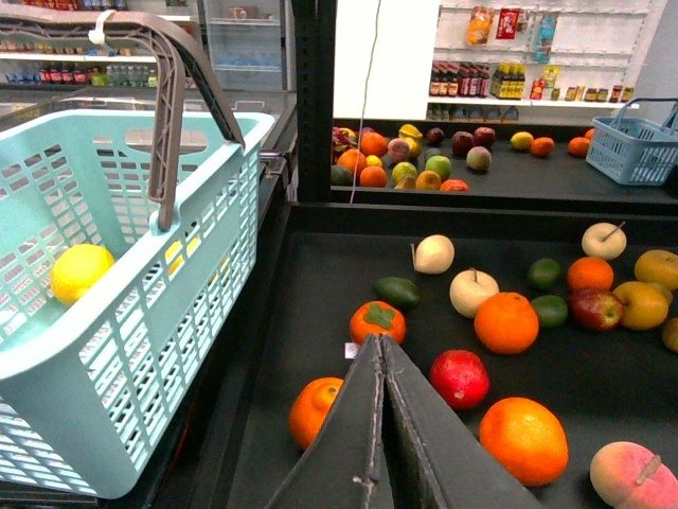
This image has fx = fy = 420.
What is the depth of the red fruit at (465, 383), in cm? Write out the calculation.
Actual size ~ 7.9 cm
Edges: (440, 354), (481, 401)
Size in pixels = sqrt((481 - 440)**2 + (401 - 354)**2) = 62 px
Depth = focal length * actual size / size in pixels = 420 * 7.9 / 62 = 53.5 cm
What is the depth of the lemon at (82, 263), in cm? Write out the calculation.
Actual size ~ 7.2 cm
Edges: (52, 294), (101, 246)
Size in pixels = sqrt((101 - 52)**2 + (294 - 246)**2) = 69 px
Depth = focal length * actual size / size in pixels = 420 * 7.2 / 69 = 43.8 cm
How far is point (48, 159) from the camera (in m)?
0.472
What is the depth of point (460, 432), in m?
0.069
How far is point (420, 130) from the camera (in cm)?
172.2
